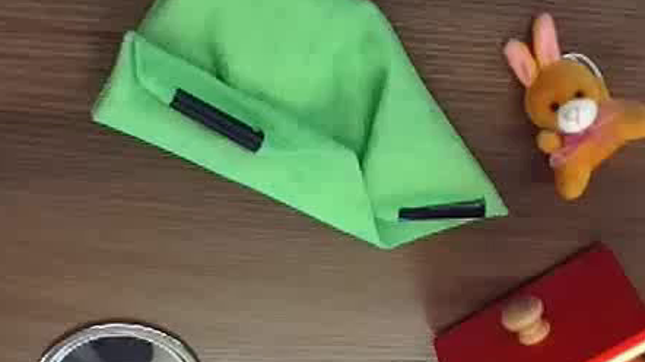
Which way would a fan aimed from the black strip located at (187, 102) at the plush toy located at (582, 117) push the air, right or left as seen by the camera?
right
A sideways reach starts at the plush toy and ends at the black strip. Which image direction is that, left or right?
left
